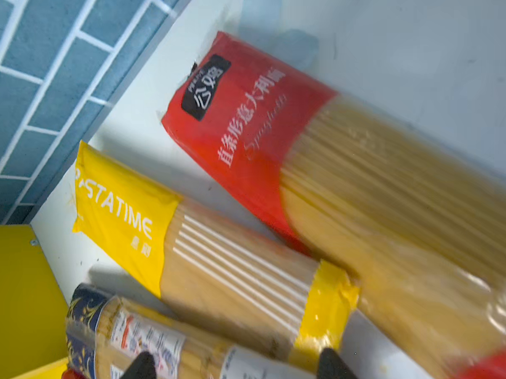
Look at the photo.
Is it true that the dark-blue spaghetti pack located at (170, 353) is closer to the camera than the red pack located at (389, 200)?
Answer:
no
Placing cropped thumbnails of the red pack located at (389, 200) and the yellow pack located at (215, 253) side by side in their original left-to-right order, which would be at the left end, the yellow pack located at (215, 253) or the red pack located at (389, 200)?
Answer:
the yellow pack
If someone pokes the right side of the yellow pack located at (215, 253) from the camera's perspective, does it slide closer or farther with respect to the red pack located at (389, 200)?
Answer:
farther
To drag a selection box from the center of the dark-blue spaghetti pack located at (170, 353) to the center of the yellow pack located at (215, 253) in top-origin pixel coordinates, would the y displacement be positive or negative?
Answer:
negative
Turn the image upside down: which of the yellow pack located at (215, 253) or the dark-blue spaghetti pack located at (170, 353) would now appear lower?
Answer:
the yellow pack
